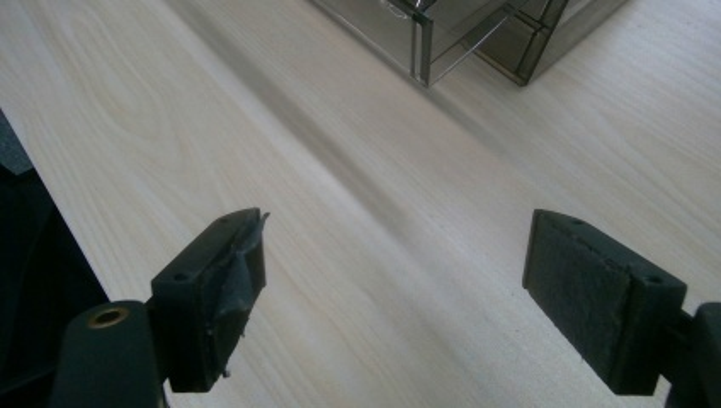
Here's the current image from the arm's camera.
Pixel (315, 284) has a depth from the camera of 17 centimetres.
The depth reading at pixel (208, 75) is 23 centimetres.
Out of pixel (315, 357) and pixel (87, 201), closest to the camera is pixel (315, 357).
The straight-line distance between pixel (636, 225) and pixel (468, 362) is 10 centimetres.
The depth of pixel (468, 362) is 16 centimetres.
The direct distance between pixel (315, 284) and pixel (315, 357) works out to 3 centimetres.
